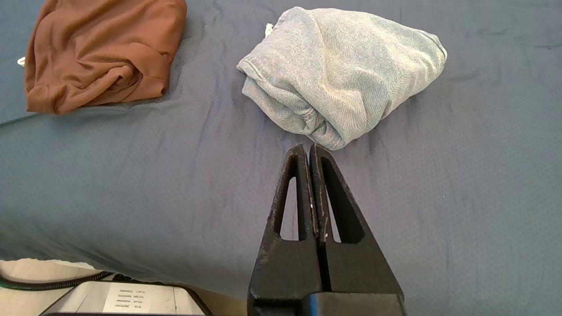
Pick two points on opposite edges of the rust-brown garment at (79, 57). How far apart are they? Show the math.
Real span ≈ 21.7 cm
Opposite edges: (25, 57), (174, 57)
Apparent span = 174 - 25 = 149 px
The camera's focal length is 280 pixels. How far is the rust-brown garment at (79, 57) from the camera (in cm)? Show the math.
Distance = focal length × real span / apparent span = 280 × 21.7 / 149 = 40.8 cm
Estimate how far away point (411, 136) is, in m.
0.382
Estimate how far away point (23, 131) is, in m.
0.398
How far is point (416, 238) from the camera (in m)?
0.332
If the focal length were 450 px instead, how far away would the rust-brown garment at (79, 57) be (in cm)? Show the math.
Distance = focal length × real span / apparent span = 450 × 21.7 / 149 = 65.5 cm
